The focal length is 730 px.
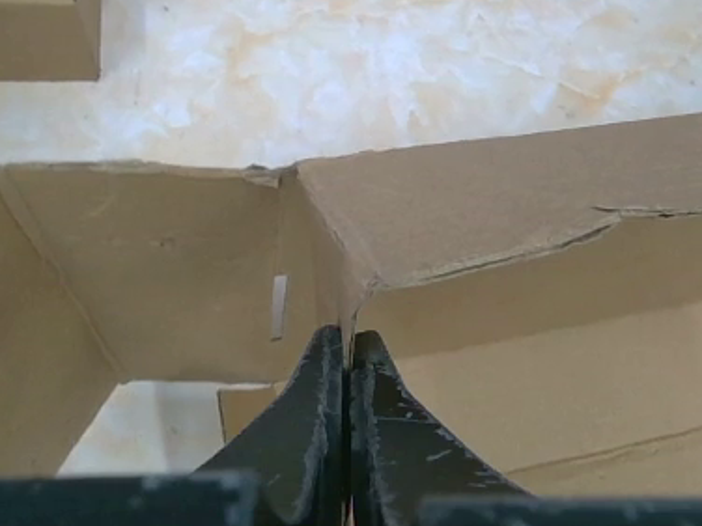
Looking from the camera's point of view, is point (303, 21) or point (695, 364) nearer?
point (695, 364)

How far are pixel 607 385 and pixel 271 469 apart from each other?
303 millimetres

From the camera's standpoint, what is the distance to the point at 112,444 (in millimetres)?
312

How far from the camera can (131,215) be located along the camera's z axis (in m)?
0.193

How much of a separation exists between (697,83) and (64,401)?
15.36 inches

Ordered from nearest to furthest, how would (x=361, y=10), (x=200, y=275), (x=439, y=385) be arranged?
(x=200, y=275) < (x=439, y=385) < (x=361, y=10)

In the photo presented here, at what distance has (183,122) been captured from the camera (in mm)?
370

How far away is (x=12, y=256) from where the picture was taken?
19.2 cm

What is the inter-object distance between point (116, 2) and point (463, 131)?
0.653ft

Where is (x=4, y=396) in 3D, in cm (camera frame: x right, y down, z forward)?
(-9.6, 3.7, 20.1)

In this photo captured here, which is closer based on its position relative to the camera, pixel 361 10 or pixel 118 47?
pixel 118 47

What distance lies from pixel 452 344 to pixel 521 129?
137 millimetres

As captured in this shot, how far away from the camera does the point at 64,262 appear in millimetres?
206

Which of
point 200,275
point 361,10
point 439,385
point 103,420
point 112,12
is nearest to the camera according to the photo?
point 200,275

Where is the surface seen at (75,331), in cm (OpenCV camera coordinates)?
(-8.6, 2.1, 22.8)

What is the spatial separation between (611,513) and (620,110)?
0.419 meters

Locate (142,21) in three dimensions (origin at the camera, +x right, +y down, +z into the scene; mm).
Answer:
(-111, -129, 387)

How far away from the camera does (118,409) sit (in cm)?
31.7

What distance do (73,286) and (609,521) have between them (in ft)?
0.678

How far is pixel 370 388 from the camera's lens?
0.111 m

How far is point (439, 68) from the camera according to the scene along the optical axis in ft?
1.334

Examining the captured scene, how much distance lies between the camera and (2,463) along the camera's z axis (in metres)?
0.204

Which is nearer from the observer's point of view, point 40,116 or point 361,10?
point 40,116
